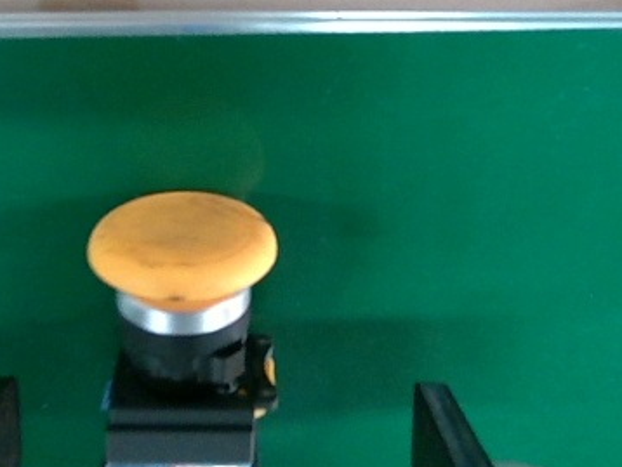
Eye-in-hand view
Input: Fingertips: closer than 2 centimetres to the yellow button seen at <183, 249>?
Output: No.
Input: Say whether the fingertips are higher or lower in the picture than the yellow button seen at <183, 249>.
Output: Lower.
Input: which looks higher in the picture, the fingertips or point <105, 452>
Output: The fingertips.
